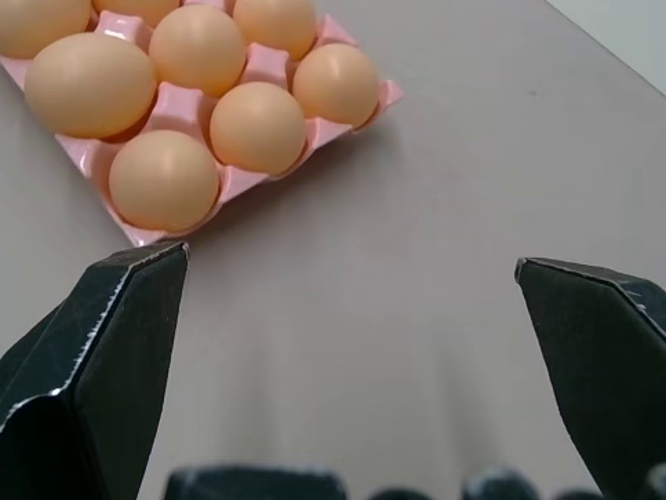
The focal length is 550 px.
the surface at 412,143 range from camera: 0.270 m
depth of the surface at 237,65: 0.231 m
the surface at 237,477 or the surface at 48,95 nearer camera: the surface at 237,477
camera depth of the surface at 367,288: 0.228 m
